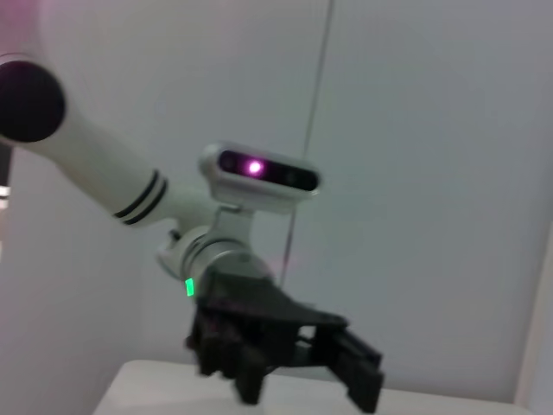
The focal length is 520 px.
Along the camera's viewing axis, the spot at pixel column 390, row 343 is 73 centimetres out.
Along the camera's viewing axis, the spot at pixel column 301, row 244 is 70 centimetres out.
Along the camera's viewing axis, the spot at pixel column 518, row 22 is 67 centimetres out.
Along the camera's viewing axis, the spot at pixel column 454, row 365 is 74 centimetres out.
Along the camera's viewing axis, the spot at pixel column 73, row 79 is 64 centimetres out.
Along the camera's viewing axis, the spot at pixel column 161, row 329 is 70 centimetres out.
